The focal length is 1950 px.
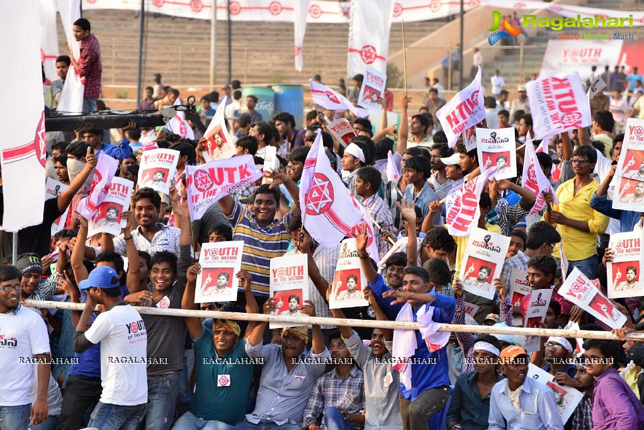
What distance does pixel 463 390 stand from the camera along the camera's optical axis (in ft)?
45.5

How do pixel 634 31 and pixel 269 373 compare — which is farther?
pixel 634 31

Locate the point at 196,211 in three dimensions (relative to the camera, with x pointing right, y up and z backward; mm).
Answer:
(-1003, 25, -15503)

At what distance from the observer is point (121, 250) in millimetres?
16245

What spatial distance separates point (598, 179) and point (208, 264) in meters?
5.39

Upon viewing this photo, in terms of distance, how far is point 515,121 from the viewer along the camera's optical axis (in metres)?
28.1

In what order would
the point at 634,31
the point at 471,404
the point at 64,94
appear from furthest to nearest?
1. the point at 634,31
2. the point at 64,94
3. the point at 471,404

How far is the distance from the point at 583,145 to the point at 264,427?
502 cm

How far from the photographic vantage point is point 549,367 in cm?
1405

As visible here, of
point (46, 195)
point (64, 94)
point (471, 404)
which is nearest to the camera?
point (471, 404)

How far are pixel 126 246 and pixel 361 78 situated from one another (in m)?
15.1

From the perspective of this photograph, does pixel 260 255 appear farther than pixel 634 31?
No

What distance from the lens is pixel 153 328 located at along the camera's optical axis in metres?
14.9

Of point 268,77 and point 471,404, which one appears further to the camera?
point 268,77

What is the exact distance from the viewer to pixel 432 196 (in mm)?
17669

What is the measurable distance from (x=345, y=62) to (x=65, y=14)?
99.6ft

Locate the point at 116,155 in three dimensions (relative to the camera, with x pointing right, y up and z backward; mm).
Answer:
(-2147, 619, -20355)

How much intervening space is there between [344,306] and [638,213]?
3344 millimetres

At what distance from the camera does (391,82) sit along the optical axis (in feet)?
171

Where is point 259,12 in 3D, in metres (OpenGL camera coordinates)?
(-1.67, 5.43, -52.25)

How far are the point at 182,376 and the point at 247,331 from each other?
688 millimetres

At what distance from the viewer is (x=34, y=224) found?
14.0 m

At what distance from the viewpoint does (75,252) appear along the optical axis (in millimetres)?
15444
